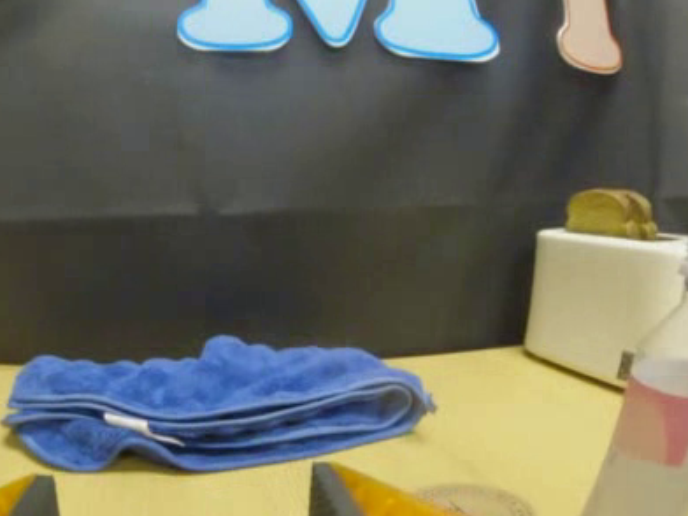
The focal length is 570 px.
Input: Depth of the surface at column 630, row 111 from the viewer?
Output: I'd say 72.7 cm.
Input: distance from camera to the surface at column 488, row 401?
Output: Close to 53.5 cm.
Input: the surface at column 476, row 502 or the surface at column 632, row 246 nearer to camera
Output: The surface at column 476, row 502 is closer to the camera.
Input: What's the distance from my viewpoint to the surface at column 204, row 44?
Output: About 53.3 cm from the camera.
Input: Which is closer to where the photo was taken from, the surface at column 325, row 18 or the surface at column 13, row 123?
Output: The surface at column 13, row 123, I think.
